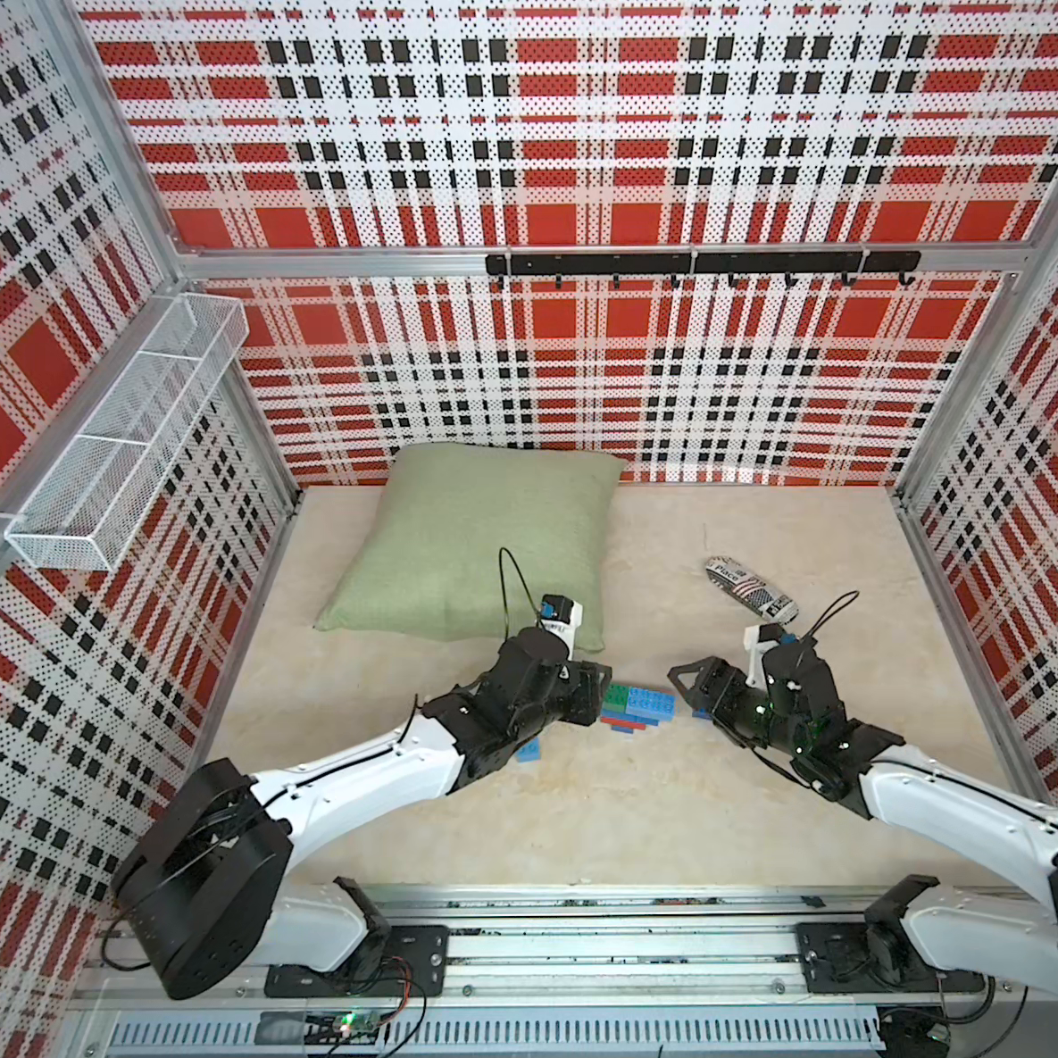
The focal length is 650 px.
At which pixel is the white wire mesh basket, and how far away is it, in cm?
(87, 516), 69.6 cm
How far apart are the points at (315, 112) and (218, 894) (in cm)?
84.0
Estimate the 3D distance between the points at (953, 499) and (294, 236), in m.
1.136
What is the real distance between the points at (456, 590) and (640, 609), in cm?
29.9
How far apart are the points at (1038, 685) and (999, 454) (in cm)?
35.5
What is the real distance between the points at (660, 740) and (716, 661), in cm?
20.2
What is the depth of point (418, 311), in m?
0.999
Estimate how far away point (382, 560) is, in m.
0.983
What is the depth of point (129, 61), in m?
0.750
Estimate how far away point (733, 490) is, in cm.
127.8
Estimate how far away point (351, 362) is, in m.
1.066
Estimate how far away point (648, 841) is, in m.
0.840
